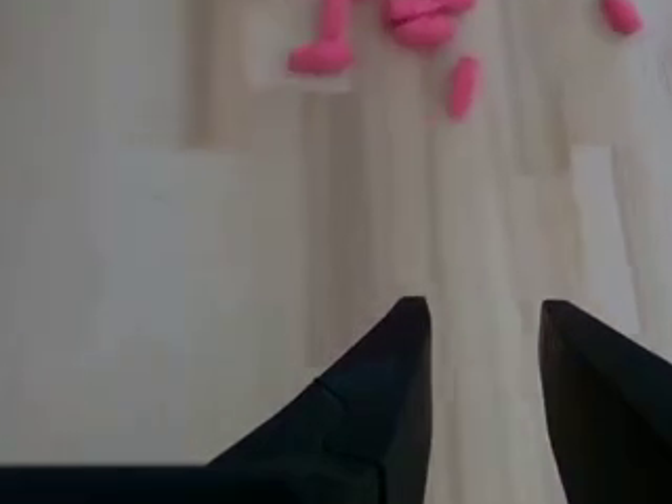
Prompt: Find the depth of the point at (301, 427). (in centimetres)
Response: 6.7 cm

Prompt: Find the depth of the point at (232, 290). (in centimetres)
Response: 24.1 cm

Prompt: Find the depth of the point at (435, 437). (in centimetres)
Response: 24.8 cm

Prompt: Find the depth of the point at (511, 137). (in centimetres)
Response: 28.3 cm

